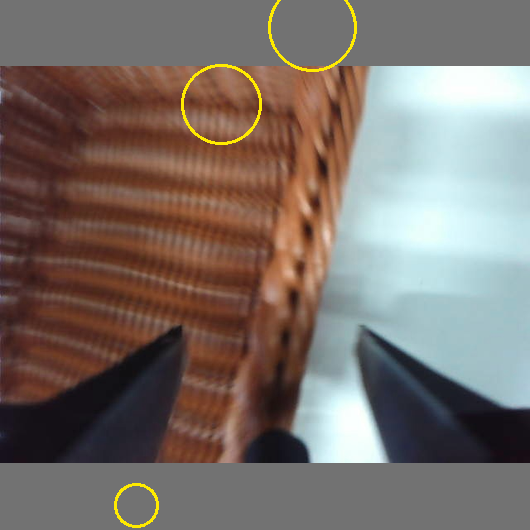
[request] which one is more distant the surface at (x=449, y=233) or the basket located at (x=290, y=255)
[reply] The surface at (x=449, y=233).
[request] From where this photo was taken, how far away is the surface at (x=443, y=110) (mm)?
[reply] 175mm.
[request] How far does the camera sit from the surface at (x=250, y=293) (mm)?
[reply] 185mm.
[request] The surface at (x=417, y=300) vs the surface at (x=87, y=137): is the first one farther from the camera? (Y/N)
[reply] N.
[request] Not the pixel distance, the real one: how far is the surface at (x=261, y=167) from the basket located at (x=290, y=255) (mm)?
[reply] 78mm.
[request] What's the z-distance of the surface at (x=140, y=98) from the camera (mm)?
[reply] 209mm.
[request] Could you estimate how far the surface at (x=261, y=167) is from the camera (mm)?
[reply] 188mm.
